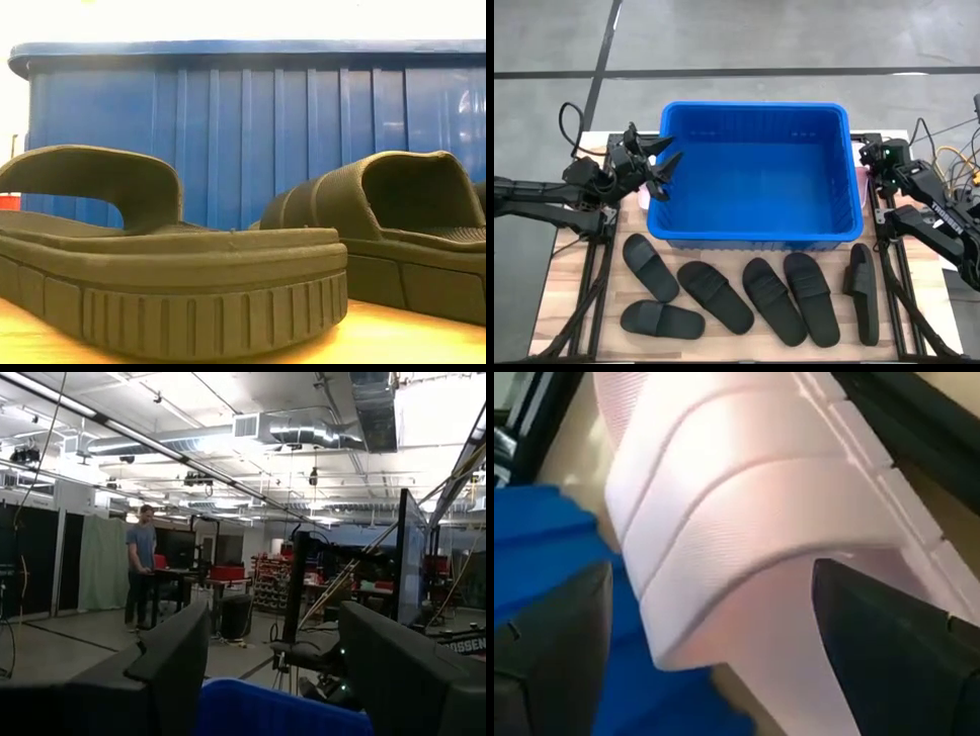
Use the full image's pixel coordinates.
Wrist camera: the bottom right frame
1. What distance along the pointing axis separates the jaws from the pale pink slide located at (723, 515)? Use inches.
0.5 inches
2. vertical offset, wrist-cam image, gripper line to the pale pink slide located at (723, 515)
Use inches.
Up by 0.4 inches
